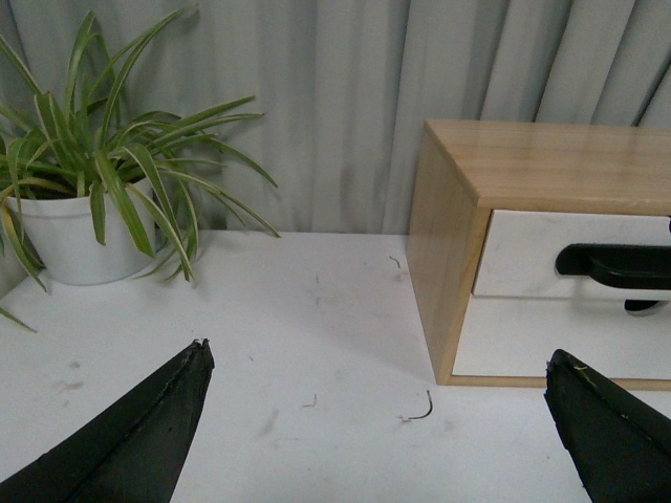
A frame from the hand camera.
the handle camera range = 12.8 inches
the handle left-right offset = Right: 8.5 inches
